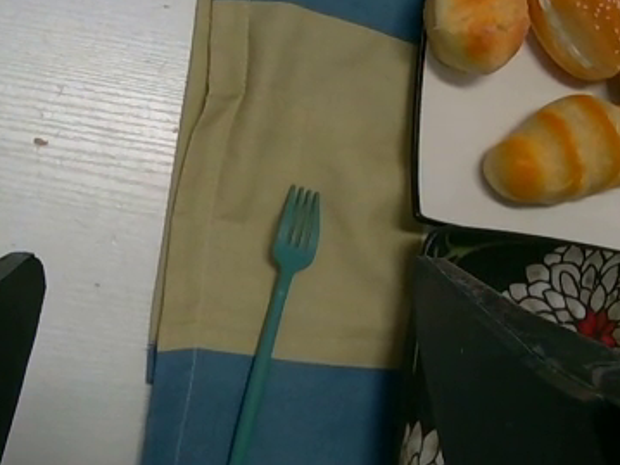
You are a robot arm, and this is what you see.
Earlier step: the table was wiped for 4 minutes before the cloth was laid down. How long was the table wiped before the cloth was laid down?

It was wiped for 4 minutes.

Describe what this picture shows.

A teal fork lies on a tan and blue cloth, beside a white plate of bread rolls and a dark dish with a flower pattern, with dark gripper parts at the edges.

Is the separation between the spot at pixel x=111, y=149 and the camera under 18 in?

Yes.

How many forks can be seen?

There is one fork.

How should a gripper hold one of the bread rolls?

Grip it lightly around the sides so the soft bread isn't squashed.

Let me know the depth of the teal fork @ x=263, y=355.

14.6 in.

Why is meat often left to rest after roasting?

Resting helps the meat keep its juices when it is cut.

